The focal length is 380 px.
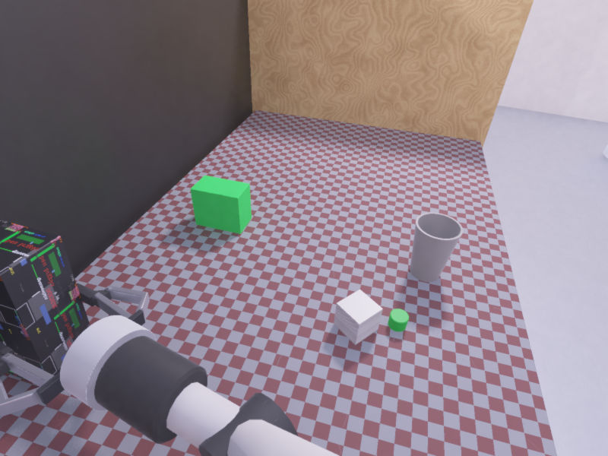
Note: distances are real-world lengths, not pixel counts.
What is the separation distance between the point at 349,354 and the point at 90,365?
30.1 centimetres

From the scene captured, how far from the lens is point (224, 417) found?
31.2 cm

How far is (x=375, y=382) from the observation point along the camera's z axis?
0.47 metres

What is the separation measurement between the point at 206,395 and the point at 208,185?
1.365 feet

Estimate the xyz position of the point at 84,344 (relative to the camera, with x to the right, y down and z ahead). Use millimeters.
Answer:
(-197, 105, 342)

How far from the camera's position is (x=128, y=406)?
319mm

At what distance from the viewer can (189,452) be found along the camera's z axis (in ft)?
1.30

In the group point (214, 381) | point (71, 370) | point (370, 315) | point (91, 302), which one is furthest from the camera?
point (370, 315)

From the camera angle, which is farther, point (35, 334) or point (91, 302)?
point (91, 302)

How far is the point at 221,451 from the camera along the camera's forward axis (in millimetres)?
286

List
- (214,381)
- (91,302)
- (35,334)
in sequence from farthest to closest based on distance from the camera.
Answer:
(214,381) → (91,302) → (35,334)

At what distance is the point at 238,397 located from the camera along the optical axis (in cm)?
44.7

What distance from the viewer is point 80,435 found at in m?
0.41

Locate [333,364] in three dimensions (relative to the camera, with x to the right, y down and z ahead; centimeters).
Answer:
(3.7, 17.4, 48.6)

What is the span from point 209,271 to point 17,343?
0.26 metres

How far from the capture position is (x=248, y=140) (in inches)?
39.70

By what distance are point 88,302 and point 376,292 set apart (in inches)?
15.35

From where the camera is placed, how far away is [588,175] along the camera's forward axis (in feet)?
7.53

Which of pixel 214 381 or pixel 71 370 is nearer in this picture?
pixel 71 370

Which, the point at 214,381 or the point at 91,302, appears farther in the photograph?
the point at 214,381

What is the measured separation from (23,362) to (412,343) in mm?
440

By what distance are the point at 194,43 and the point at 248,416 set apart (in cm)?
76.3

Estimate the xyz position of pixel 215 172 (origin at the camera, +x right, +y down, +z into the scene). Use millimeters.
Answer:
(-202, -127, 869)
